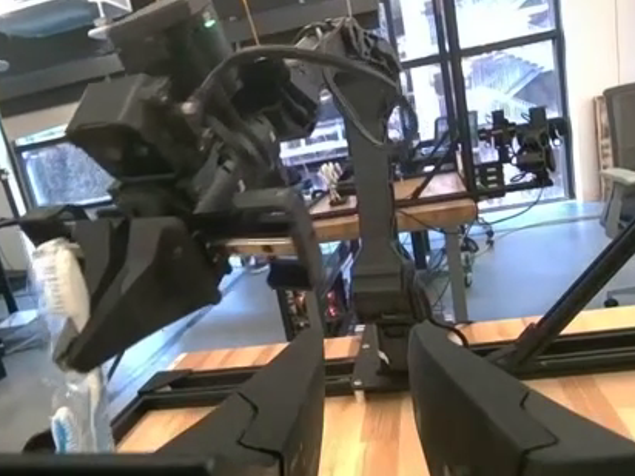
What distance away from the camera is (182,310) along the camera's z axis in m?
0.265

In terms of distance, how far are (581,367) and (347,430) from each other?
28.4cm

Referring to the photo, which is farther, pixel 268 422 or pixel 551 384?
pixel 551 384

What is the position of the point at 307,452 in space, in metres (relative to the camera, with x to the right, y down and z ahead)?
(-0.002, 0.032, 0.074)

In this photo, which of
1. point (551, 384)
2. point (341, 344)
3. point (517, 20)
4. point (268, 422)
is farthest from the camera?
point (517, 20)

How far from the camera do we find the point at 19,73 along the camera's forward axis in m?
4.941

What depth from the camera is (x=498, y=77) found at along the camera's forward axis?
4.132 meters

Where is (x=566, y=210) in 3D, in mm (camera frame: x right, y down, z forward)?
(2182, -242, 4336)

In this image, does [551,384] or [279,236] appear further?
[551,384]

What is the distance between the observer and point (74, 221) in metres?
0.270

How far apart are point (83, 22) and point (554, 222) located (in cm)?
459.5

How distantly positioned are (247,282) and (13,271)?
236.8 cm

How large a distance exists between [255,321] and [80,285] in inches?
126.32

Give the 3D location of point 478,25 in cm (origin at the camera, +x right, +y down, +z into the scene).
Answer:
(131.7, -173.8, 409.9)

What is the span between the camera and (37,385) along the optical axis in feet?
10.224

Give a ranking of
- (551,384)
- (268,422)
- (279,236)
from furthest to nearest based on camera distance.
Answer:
(551,384) → (279,236) → (268,422)

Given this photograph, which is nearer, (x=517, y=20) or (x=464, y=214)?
(x=464, y=214)

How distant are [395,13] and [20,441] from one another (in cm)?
385.8

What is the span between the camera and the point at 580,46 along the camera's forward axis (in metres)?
3.904

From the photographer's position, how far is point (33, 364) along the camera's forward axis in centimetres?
350.5

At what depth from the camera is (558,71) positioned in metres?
4.004

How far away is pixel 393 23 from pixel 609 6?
1.635 m

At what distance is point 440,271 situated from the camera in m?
3.166
